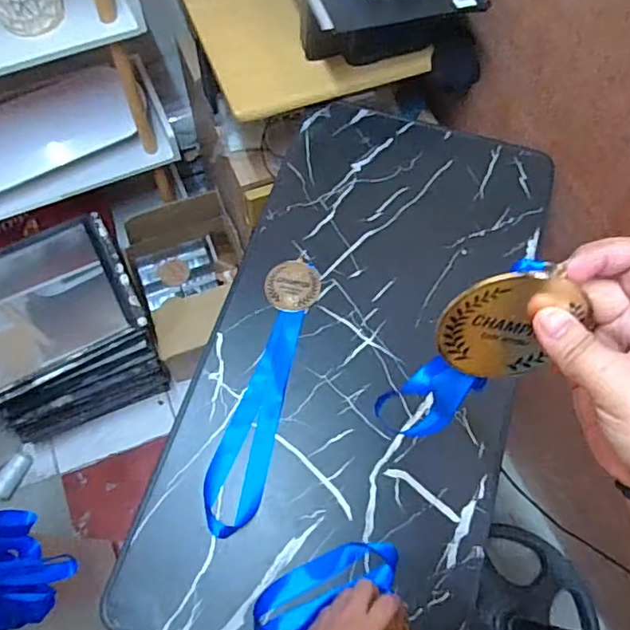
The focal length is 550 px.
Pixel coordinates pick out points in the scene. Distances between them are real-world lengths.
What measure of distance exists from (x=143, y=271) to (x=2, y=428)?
50.2cm

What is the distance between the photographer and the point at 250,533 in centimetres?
63.4

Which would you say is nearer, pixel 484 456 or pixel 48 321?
pixel 484 456

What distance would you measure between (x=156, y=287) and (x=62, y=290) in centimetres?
33.0

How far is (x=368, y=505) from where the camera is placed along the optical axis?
651mm

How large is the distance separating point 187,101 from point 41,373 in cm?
74.2

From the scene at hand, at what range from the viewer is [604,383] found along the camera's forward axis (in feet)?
0.810

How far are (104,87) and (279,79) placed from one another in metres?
0.722

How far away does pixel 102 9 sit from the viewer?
0.901 m

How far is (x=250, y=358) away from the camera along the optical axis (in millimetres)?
722

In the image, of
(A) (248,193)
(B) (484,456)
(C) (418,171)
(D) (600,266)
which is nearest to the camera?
(D) (600,266)

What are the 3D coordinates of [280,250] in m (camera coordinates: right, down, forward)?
(-0.049, -0.090, 0.784)

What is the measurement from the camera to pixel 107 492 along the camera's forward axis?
133.3 cm

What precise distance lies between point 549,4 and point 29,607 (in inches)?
42.15

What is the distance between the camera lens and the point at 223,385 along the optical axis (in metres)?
0.703

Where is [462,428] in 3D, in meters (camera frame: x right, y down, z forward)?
(0.186, 0.144, 0.691)

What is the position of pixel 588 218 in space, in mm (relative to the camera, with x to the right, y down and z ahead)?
(425, -149, 865)

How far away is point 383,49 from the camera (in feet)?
2.993

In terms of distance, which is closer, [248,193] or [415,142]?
[415,142]

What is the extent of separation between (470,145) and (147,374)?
0.873 m

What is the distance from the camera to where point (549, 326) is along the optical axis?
0.862 ft

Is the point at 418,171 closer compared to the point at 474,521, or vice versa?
the point at 474,521

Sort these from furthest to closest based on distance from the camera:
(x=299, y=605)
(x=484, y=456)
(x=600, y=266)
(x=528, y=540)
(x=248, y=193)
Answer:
(x=528, y=540) → (x=248, y=193) → (x=484, y=456) → (x=299, y=605) → (x=600, y=266)
